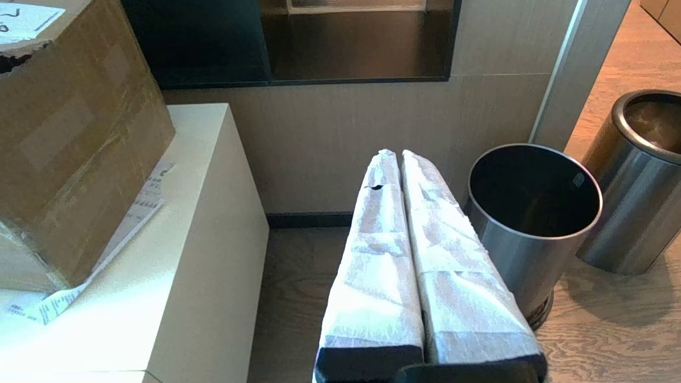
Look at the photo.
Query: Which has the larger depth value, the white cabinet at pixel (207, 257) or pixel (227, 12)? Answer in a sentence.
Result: As for the white cabinet at pixel (207, 257) and pixel (227, 12), the farther away is pixel (227, 12).
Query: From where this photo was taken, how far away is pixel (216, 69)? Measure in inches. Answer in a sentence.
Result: Pixel (216, 69) appears at a camera distance of 26.1 in.
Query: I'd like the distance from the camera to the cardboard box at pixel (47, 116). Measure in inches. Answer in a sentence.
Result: Along the camera's viewing axis, the cardboard box at pixel (47, 116) is 13.2 in out.
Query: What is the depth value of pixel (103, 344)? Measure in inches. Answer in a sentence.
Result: Along the camera's viewing axis, pixel (103, 344) is 14.4 in out.
